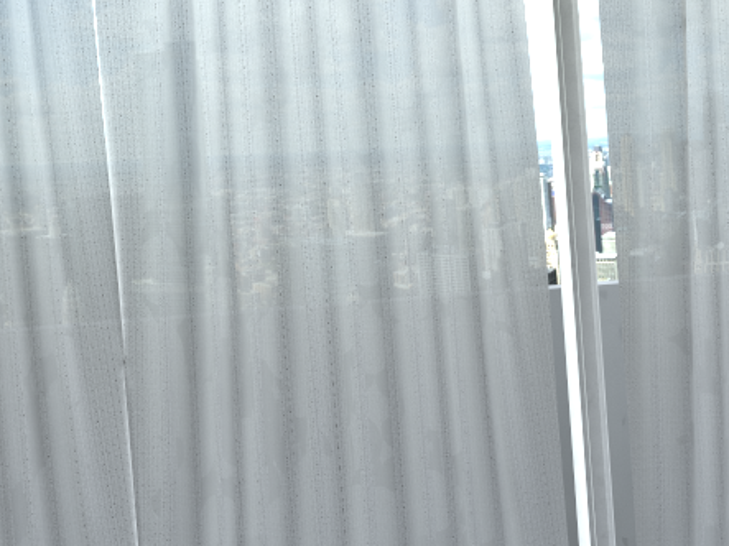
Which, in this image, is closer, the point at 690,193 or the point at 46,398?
the point at 46,398

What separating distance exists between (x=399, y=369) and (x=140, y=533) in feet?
2.51

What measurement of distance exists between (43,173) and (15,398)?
22.2 inches

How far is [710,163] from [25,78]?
5.84ft

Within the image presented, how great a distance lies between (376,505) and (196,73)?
1.21m

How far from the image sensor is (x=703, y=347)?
3909 millimetres

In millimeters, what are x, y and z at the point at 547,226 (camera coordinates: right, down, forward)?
(504, -130, 3989)

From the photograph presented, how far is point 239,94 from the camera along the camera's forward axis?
3.81m

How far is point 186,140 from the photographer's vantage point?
3690 millimetres

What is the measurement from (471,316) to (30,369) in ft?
3.63

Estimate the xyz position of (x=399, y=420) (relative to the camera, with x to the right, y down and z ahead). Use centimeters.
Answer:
(9, 38, 379)

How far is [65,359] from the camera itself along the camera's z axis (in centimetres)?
375

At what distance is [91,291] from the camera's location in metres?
3.73

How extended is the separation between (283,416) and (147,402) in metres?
0.34

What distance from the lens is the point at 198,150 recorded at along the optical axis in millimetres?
3742

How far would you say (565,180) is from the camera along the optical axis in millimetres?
3966

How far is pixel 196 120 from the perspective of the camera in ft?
12.2

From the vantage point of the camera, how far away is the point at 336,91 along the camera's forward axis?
151 inches

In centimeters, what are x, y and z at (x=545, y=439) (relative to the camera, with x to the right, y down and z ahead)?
(49, 45, 388)
